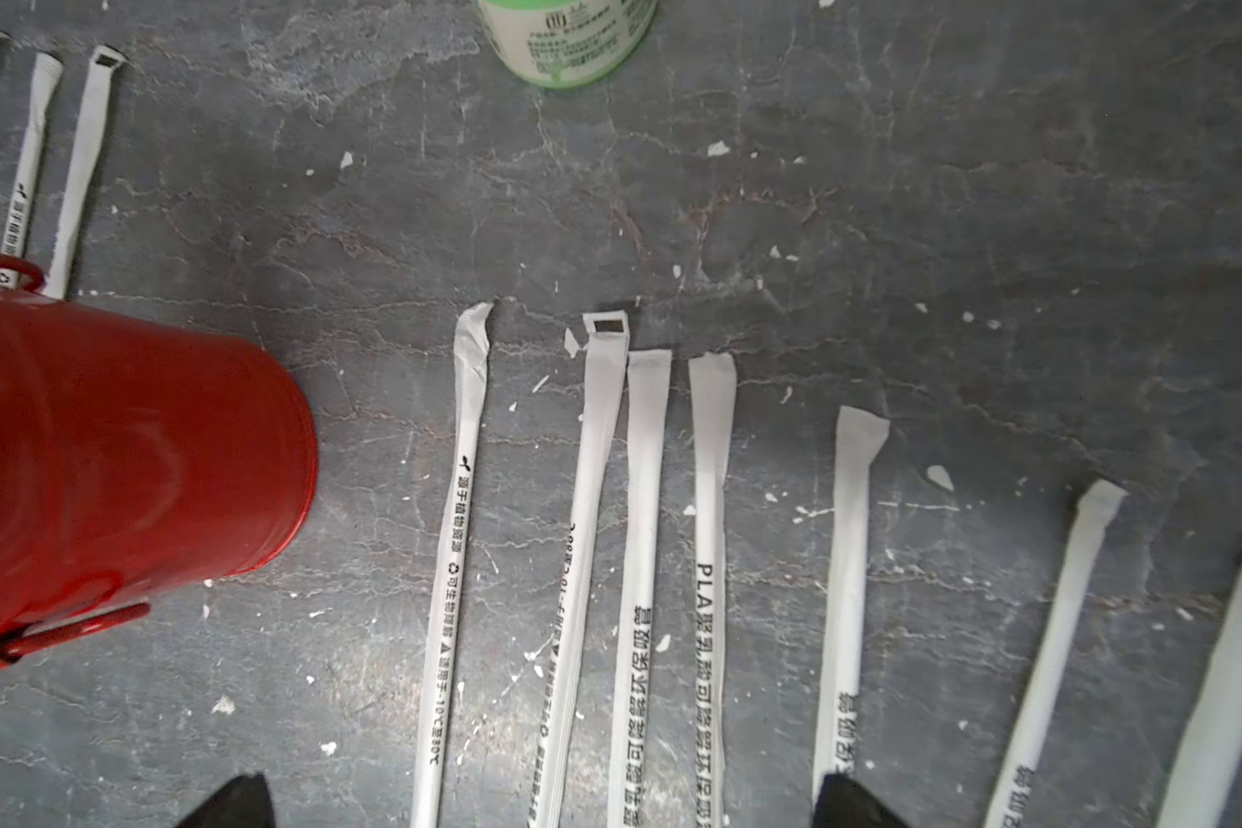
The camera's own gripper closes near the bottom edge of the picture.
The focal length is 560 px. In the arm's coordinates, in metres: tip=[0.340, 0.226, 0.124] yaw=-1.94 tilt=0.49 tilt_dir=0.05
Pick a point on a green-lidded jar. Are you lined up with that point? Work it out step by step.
Green-lidded jar: pixel (566, 28)
Going straight down, the gripper lands at: (619, 626)
Gap right in the picture ≈ -0.013 m
Gap up in the picture ≈ 0.173 m
Picture right, in the arm's axes = (cos(yaw), sin(yaw)) = (cos(-1.94), sin(-1.94)) = (-0.361, -0.933)
Picture up, in the arm's axes = (-sin(yaw), cos(yaw)) = (0.933, -0.361)
Move = gap right × picture right + gap up × picture up = -0.013 × (-0.361, -0.933) + 0.173 × (0.933, -0.361) = (0.166, -0.050) m
Target = tip + move = (0.340, 0.226) + (0.166, -0.050) = (0.506, 0.176) m
Length of the move = √(0.166² + (-0.050)²) = 0.173 m
Lined up (within 0.02 m)? 0.173 ≥ 0.02, so no
